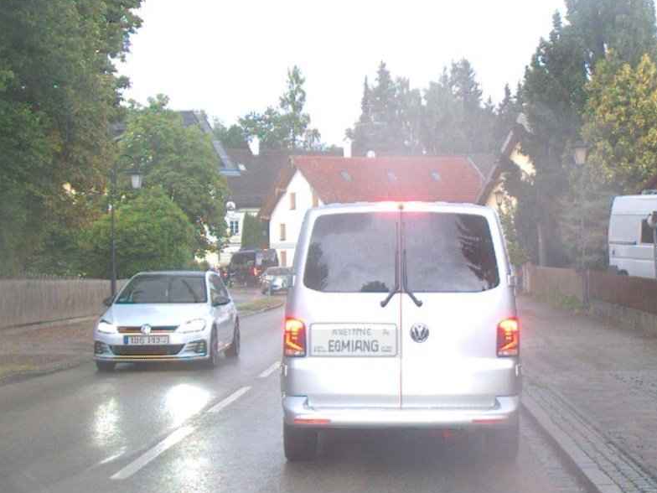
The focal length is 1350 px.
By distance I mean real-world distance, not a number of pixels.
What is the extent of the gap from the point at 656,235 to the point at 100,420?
19.0m

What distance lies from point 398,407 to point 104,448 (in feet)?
9.71

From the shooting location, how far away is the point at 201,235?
65.2 metres

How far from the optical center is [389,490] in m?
9.67

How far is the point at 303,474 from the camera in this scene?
9881mm

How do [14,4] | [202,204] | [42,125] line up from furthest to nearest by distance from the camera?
[202,204] → [42,125] → [14,4]

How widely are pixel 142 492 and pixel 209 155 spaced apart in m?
56.2

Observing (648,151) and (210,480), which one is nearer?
(210,480)

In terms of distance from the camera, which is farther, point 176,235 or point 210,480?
point 176,235

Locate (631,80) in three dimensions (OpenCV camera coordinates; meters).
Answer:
(8.61, -4.52, 38.21)

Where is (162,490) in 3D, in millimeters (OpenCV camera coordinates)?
(-1155, 1622, 9506)

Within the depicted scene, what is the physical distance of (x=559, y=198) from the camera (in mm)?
40979

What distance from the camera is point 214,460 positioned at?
10777mm

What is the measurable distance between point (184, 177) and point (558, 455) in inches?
2141

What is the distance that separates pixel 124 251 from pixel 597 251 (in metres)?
25.3

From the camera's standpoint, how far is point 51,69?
92.3 ft

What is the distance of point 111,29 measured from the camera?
37.0 meters

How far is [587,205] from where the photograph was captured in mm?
36149

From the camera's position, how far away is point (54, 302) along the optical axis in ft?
111

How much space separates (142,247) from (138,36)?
17983 millimetres

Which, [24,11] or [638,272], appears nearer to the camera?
[24,11]

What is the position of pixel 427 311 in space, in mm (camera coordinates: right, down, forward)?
(723, 451, 9838)

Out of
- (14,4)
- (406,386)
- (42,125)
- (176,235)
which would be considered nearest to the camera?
(406,386)
